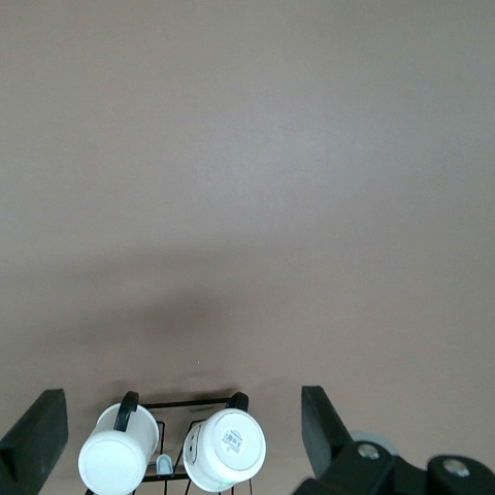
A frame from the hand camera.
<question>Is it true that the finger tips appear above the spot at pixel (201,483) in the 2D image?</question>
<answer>yes</answer>
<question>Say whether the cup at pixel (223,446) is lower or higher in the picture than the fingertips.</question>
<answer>lower</answer>
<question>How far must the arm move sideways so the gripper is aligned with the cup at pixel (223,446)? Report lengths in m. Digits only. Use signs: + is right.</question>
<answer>0.029</answer>
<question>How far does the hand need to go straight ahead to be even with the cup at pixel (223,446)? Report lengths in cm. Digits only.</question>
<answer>31.5</answer>
